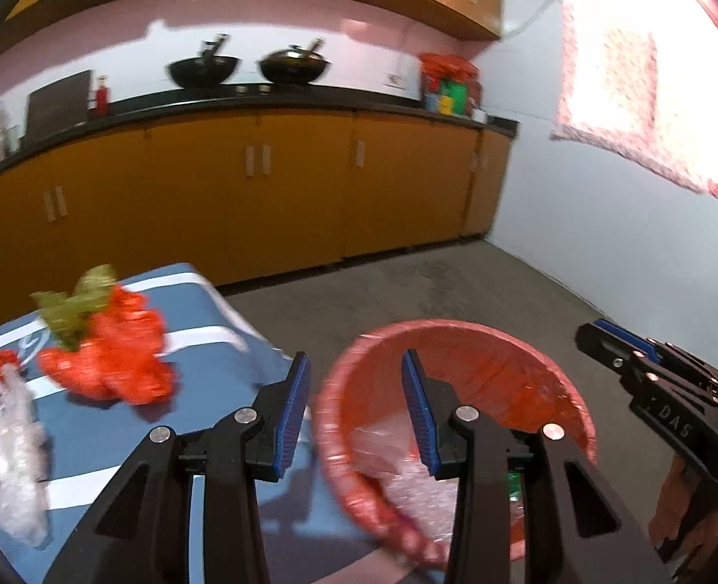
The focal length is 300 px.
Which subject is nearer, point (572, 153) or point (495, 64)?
point (572, 153)

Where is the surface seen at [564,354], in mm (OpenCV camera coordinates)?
(857, 265, 995)

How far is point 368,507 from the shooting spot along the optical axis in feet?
0.507

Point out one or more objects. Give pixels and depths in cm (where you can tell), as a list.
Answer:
- yellow-green wrapper (75, 308)
- blue striped table (129, 443): 15.8 cm
- patterned curtain (645, 78)
- red bin (482, 357): 34.5 cm
- crumpled red plastic bag (118, 357): 16.8 cm

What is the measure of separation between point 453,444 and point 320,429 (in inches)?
6.46

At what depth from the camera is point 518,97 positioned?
4.432 ft

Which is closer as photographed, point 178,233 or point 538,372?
point 538,372

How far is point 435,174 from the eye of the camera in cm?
133.2

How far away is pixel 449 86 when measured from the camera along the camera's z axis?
1.487 m

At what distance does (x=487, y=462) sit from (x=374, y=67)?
6.251 feet

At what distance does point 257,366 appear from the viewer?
288 millimetres

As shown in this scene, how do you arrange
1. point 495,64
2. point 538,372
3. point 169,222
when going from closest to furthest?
point 538,372 → point 169,222 → point 495,64

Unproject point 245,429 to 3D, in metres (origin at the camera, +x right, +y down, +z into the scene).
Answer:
(-0.030, 0.037, 0.068)

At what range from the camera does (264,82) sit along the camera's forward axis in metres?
1.154

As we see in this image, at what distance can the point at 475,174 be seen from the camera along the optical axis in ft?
4.830

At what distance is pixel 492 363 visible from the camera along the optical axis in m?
0.340

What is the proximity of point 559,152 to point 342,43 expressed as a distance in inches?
54.18

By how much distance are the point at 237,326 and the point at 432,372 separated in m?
0.288
